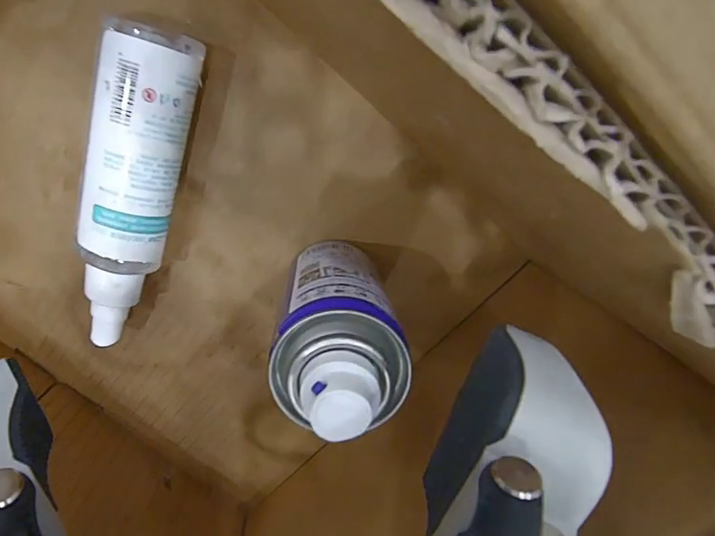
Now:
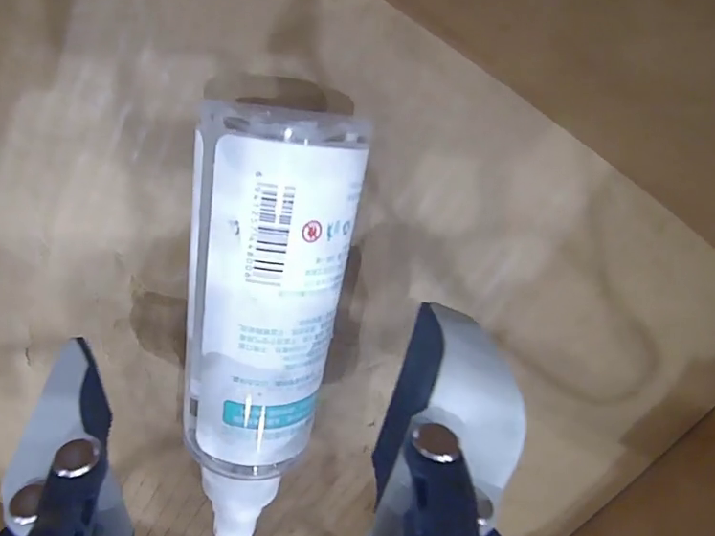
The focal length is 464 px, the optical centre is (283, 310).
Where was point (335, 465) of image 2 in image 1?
[189, 310]
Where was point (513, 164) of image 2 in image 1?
[317, 94]
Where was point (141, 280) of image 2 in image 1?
[70, 140]
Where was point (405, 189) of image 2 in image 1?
[246, 101]
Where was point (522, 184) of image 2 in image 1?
[323, 110]
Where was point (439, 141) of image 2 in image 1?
[269, 71]
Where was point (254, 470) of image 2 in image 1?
[108, 262]
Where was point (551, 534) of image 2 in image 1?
hidden
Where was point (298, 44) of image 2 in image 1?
out of view
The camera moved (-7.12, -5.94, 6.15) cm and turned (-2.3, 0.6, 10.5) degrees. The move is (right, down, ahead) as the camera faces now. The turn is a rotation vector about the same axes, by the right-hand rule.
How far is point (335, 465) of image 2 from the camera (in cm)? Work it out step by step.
Match in image 1: (189, 310)
Lens distortion: small
Corrected for the turn = (189, 310) rotated by (2.3, -0.6, -10.5) degrees = (184, 309)
Disparity in y = 309 - 465 = -156 px
Pixels from centre = 309 - 310 = -1 px
Depth = (focal length * move down - pixels from centre * move ahead) / disparity = (464 * (-5.94) - (-1) * 6.15) / (-156) = (-2756.16 - (-6.15)) / (-156) = -2750.01 / (-156) = 17.6 cm
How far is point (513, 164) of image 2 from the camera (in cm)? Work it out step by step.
Match in image 1: (317, 94)
Lens distortion: small
Corrected for the turn = (317, 94) rotated by (2.3, -0.6, -10.5) degrees = (270, 69)
Disparity in x = 270 - 513 = -243 px
Pixels from centre = 270 - 283 = -13 px
Depth = (focal length * move right - pixels from centre * move ahead) / disparity = (464 * (-7.12) - (-13) * 6.15) / (-243) = (-3303.68 - (-79.95)) / (-243) = -3223.73 / (-243) = 13.3 cm
